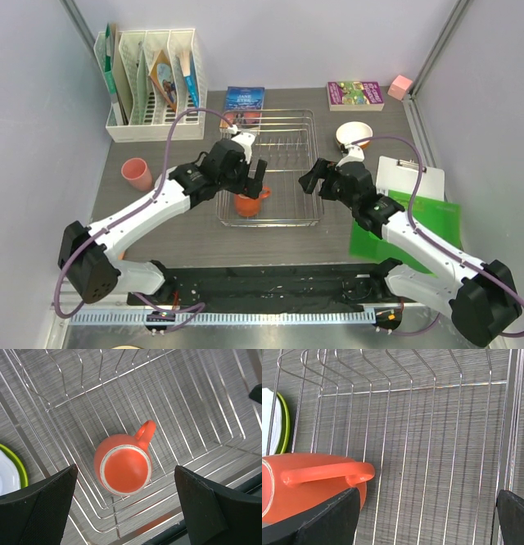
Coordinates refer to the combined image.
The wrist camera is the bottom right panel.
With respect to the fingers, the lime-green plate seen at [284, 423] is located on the left.
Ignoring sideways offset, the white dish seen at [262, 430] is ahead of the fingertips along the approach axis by 26.0 cm.
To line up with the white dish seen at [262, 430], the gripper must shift left.
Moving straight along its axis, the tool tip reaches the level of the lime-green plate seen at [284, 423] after 23.8 cm.
